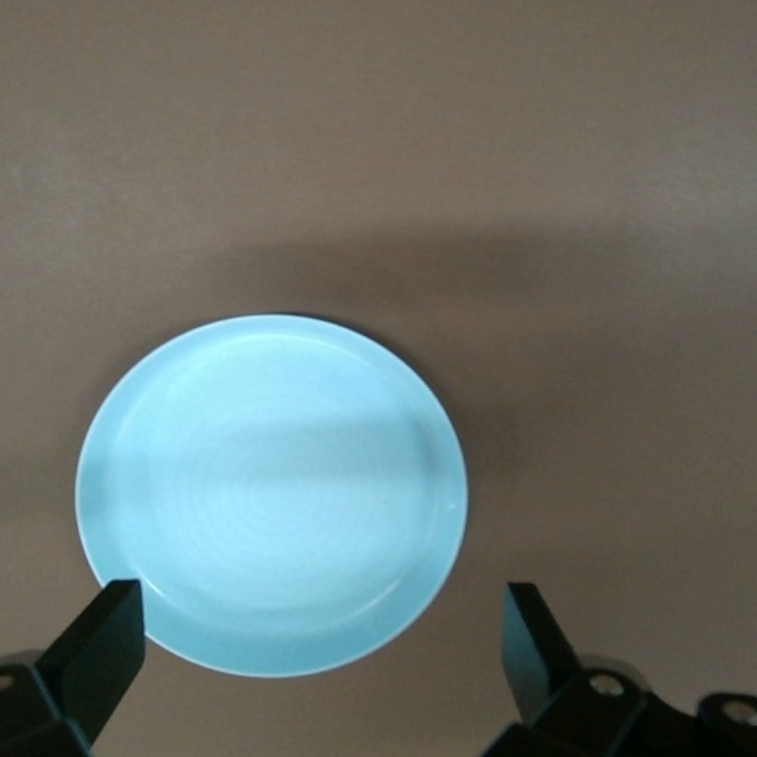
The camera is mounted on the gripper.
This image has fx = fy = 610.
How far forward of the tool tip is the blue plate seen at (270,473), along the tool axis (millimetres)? 143 millimetres
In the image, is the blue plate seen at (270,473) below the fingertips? no
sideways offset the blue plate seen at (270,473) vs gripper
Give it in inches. 1.4 inches to the left
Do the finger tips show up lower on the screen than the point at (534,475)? yes
